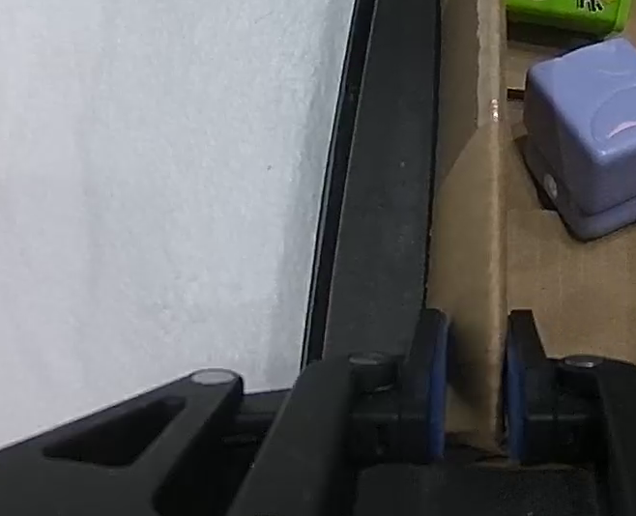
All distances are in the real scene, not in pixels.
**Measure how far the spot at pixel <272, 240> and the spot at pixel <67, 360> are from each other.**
about 0.09 meters

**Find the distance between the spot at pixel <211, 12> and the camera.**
about 0.28 meters

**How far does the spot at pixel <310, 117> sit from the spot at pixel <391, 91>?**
about 0.03 meters

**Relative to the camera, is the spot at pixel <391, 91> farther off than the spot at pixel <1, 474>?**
yes

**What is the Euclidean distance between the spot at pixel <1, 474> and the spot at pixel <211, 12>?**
about 0.23 meters

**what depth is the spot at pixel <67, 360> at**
about 0.25 meters

